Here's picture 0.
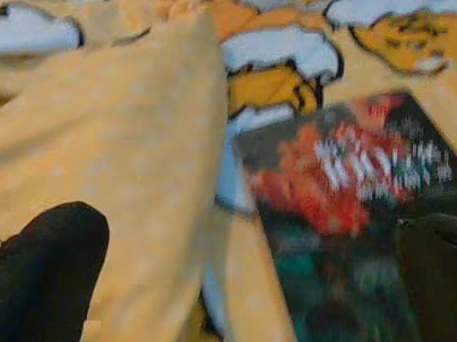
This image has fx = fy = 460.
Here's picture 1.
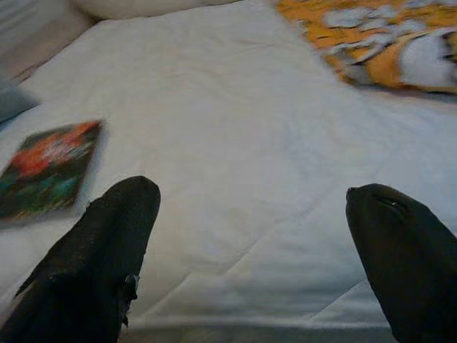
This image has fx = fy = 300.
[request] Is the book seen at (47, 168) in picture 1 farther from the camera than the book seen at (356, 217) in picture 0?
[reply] Yes
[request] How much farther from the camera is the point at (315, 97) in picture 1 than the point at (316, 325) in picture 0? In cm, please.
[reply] 29.6
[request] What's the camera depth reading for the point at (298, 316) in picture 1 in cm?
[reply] 35.0
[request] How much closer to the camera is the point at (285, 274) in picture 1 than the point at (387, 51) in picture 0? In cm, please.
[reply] 8.8
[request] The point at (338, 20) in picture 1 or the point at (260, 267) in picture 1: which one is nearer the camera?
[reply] point at (260, 267) in picture 1
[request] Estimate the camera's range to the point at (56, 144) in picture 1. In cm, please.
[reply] 50.1
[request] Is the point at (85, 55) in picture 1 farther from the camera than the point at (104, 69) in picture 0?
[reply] Yes
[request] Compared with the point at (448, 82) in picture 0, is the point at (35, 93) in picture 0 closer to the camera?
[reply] Yes
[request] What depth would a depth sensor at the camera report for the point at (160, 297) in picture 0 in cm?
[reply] 22.6
